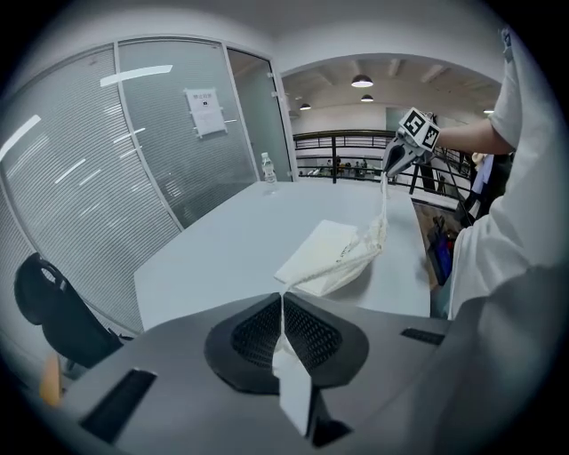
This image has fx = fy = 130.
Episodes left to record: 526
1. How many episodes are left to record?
526 episodes
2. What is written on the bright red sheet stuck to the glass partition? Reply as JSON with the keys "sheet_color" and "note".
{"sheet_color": "white", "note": "The sheet on the glass is white, not red, and its text is too blurry to read."}
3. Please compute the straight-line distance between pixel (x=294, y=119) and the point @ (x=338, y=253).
around 186.9 inches
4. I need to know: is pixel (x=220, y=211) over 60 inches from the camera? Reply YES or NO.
NO
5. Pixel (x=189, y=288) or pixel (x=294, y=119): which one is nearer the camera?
pixel (x=189, y=288)
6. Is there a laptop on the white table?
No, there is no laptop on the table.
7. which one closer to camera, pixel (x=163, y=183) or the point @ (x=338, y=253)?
the point @ (x=338, y=253)
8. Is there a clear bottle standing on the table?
Yes, there is.
